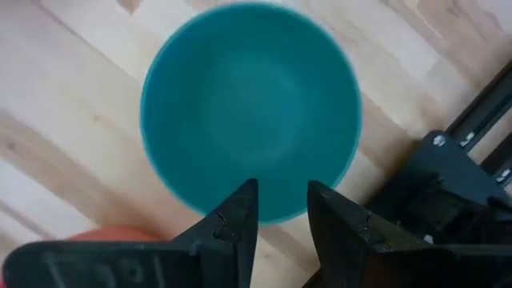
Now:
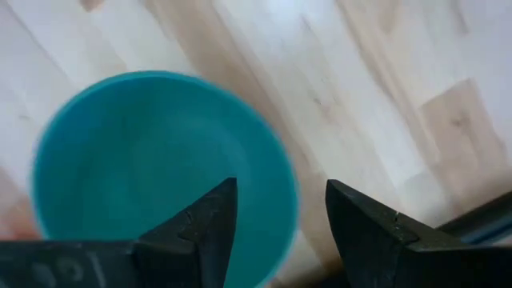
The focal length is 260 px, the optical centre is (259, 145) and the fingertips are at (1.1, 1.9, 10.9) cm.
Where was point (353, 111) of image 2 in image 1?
[364, 27]
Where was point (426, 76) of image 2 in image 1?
out of view
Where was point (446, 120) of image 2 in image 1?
[443, 9]
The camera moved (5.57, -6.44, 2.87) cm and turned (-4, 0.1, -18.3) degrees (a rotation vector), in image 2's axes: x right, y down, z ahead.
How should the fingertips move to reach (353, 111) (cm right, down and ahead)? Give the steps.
In image 1: (364, 27)
Lens distortion: small
Corrected for the turn = (364, 27) rotated by (4, -0.1, 18.3) degrees = (402, 45)
Disparity in y = 45 - 111 = -66 px
Pixels from centre = 45 - 145 = -100 px
Depth = (focal length * move down - pixels from centre * move ahead) / disparity = (260 * (-6.44) - (-100) * 2.87) / (-66) = (-1674.4 - (-287)) / (-66) = -1387.4 / (-66) = 21.0 cm
Right of the camera = (x - centre x) * depth / focal length = (353 - 259) * 21.0 / 260 = 7.6 cm
Down from the camera = (y - centre y) * depth / focal length = (111 - 145) * 21.0 / 260 = -2.7 cm
Offset = (right, down, depth) - fingertips = (7.6, -2.7, 21.0) - (1.1, 1.9, 10.9) = (6.5, -4.6, 10.1) cm
Between the fingers? no
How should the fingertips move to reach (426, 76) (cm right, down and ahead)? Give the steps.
In image 1: out of view, so can't triangulate
Depth by eye ≈ 20.2 cm
Right of the camera ≈ 13.2 cm
Down from the camera ≈ -5.5 cm
Offset = (right, down, depth) - fingertips = (13.2, -5.5, 20.2) - (1.1, 1.9, 10.9) = (12.1, -7.4, 9.3) cm
Between the fingers? no
